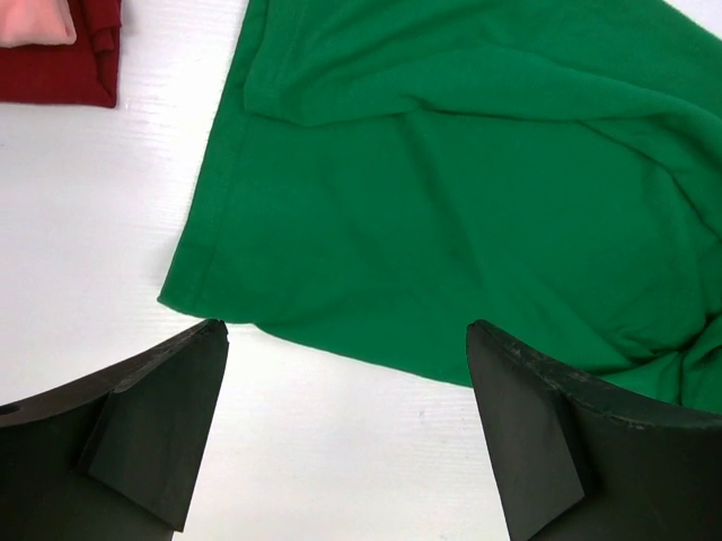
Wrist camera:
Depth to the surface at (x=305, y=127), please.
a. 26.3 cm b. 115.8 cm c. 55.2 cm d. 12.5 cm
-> a
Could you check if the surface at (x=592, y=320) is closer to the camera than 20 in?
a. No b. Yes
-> b
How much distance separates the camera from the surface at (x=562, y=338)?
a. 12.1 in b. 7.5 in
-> a
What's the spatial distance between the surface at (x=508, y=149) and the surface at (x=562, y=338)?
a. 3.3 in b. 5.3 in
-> b
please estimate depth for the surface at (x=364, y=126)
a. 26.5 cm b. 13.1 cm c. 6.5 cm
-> a
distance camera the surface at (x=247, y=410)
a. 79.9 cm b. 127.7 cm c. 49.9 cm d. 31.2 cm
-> d
